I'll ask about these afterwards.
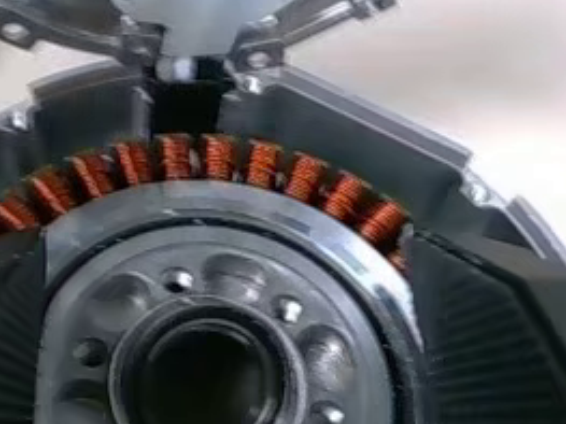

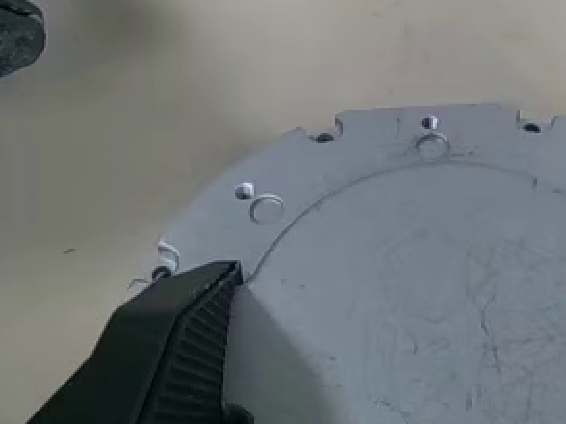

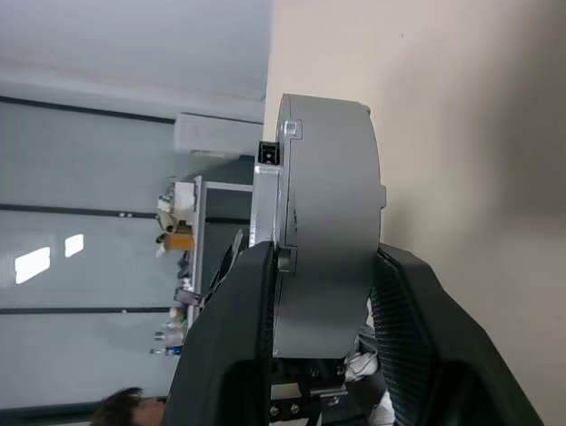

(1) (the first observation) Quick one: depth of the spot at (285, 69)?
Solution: Approximately 12.2 centimetres.
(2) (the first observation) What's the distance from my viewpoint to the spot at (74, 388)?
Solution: Approximately 9.8 centimetres.
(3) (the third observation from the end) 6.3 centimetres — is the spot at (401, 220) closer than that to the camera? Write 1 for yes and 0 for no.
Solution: 0
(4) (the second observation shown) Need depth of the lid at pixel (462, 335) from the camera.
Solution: Approximately 8.9 centimetres.
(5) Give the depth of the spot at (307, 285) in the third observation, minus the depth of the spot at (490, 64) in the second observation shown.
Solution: -7.0 centimetres.
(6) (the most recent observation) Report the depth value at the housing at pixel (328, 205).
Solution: Approximately 9.0 centimetres.
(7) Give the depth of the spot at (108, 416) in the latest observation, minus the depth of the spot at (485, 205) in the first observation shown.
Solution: 88.7 centimetres.
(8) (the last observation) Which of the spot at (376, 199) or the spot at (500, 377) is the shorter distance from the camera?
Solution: The spot at (500, 377).
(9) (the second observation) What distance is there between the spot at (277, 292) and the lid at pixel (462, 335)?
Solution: Approximately 2.4 centimetres.
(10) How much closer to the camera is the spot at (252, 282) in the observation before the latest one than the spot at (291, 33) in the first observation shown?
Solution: 2.1 centimetres.
